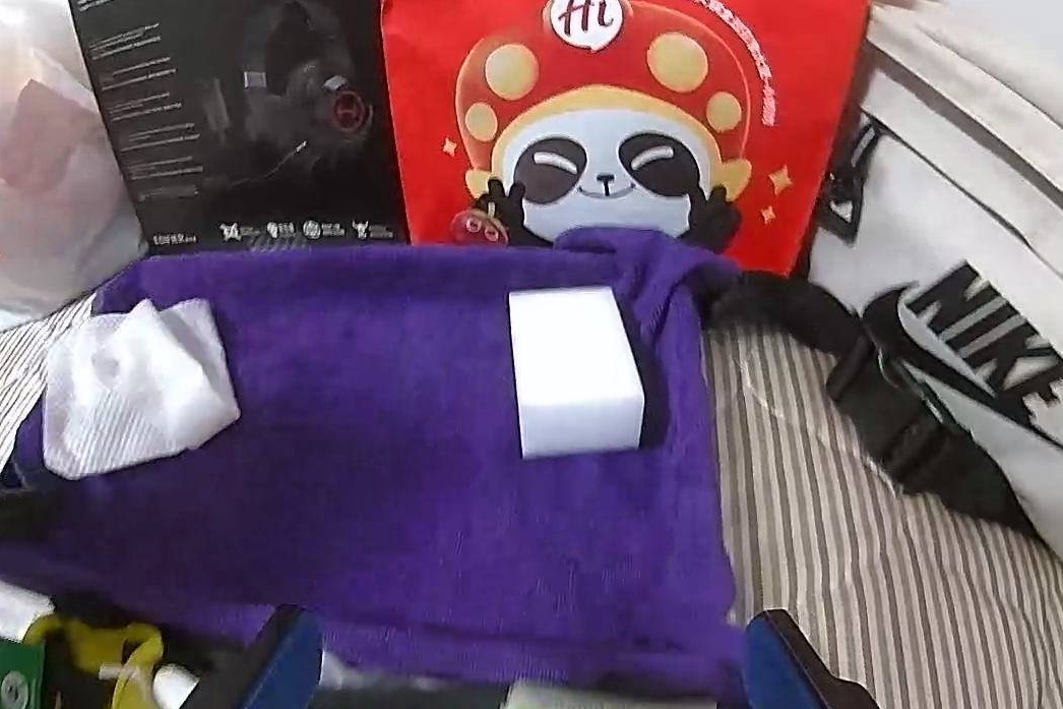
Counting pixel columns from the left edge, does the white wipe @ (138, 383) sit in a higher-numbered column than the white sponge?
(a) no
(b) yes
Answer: (a)
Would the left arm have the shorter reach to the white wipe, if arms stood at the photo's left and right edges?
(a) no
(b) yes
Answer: (b)
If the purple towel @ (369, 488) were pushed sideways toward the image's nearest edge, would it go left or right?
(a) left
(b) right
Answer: (a)
